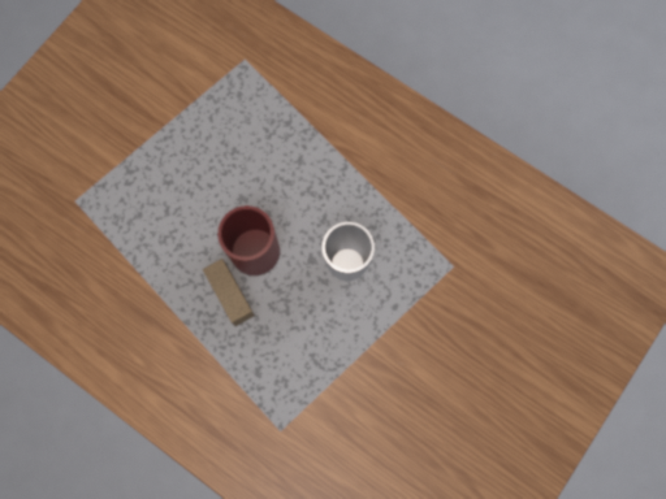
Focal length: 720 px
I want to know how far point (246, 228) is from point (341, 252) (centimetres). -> 14.1 centimeters
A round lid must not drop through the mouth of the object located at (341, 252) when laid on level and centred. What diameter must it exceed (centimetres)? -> 6.2 centimeters
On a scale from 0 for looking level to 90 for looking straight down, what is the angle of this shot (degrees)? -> 76 deg
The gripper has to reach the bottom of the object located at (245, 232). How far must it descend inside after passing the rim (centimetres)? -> 10.2 centimeters
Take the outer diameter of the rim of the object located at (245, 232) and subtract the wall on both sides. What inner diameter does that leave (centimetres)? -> 6.5 centimeters
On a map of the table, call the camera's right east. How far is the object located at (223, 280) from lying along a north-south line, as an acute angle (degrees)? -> 27 deg
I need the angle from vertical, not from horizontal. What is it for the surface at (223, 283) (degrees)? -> 90 deg
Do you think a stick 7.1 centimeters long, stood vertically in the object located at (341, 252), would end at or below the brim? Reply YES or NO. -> YES
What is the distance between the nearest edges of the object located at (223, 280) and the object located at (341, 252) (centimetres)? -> 11.9 centimeters
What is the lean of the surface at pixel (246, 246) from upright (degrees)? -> 90 deg
